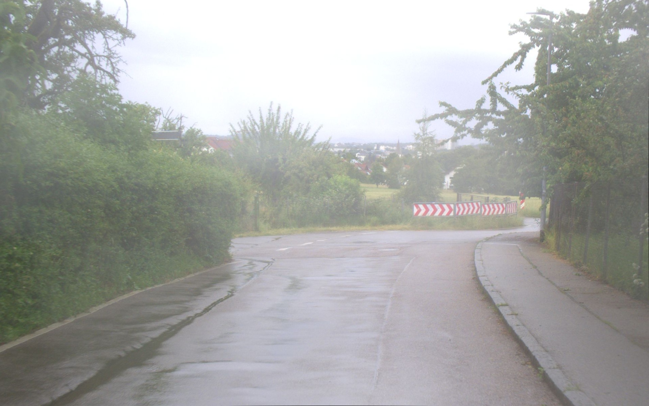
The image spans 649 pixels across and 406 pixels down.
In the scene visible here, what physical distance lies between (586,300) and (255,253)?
51.4ft

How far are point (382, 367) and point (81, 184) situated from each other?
4131 millimetres

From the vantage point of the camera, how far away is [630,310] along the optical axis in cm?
1351

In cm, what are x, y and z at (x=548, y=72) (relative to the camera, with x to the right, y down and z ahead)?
(625, -346, 3196)

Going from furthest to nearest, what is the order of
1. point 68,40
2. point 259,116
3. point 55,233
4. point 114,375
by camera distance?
point 259,116
point 68,40
point 55,233
point 114,375

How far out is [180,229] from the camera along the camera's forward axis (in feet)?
60.7

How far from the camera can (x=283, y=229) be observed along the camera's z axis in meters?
47.2

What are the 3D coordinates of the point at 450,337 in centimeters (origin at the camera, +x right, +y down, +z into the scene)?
(129, 140, 1172)

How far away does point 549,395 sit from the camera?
335 inches

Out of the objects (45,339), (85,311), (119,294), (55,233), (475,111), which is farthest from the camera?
(475,111)

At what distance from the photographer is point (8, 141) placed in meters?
9.38

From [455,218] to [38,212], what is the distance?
42457 millimetres

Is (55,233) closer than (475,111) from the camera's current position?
Yes

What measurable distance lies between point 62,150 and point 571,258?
14230mm

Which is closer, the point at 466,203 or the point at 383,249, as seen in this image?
the point at 383,249

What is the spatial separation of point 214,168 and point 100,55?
3361 mm

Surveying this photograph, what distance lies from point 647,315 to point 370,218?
37609 mm

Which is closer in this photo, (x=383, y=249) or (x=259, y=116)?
(x=383, y=249)

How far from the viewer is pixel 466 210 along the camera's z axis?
52.4 m

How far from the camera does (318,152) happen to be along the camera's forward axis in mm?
61616

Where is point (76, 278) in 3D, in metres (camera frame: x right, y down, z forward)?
(-2.71, 0.87, 12.76)

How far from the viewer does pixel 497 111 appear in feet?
110

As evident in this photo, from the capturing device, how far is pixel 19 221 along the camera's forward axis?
34.6ft
